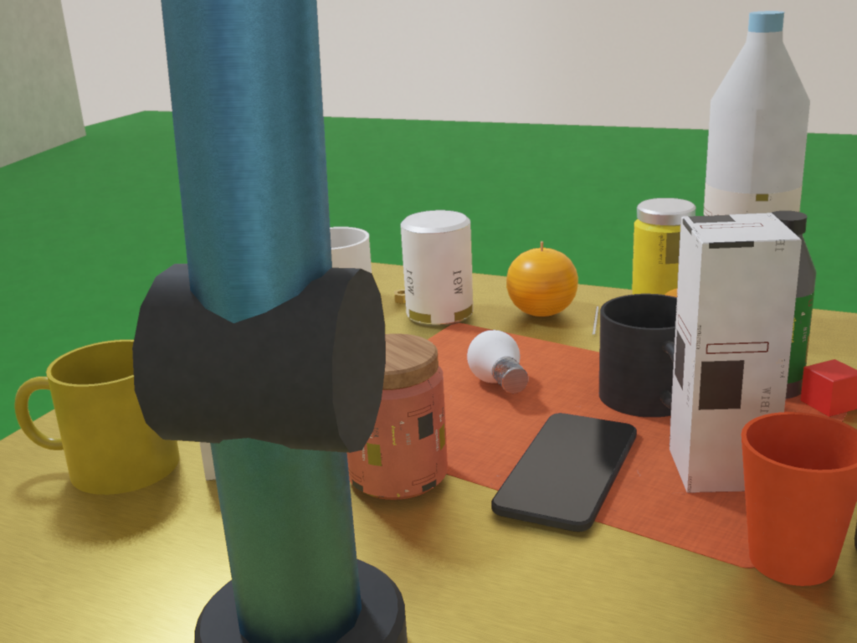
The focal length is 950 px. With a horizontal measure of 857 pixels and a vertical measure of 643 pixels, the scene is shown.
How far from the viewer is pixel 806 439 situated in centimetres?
62.1

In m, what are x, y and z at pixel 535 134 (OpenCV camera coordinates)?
(0.591, -1.036, 5.255)

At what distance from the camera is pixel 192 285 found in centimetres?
45.6

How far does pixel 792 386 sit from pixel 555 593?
34.4cm

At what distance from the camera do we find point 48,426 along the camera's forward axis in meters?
0.852

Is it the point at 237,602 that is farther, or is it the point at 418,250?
the point at 418,250

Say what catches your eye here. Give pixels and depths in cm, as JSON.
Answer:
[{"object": "phone", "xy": [566, 472], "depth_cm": 71.9}, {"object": "bulb", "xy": [497, 361], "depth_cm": 84.9}]

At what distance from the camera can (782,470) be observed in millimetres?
562

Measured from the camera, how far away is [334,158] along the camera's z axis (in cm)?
493.5

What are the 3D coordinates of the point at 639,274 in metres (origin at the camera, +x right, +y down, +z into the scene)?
(0.223, -0.050, 1.001)

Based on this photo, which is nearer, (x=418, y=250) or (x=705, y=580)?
(x=705, y=580)

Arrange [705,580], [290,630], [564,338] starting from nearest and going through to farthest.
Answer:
1. [290,630]
2. [705,580]
3. [564,338]

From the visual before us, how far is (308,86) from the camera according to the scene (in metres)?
0.431

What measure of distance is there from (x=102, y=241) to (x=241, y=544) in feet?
11.411

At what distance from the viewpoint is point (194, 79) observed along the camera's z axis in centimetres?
41.7

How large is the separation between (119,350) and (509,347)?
33.8cm

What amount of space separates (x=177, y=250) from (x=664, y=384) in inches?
118.69

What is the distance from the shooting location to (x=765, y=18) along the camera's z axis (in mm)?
844
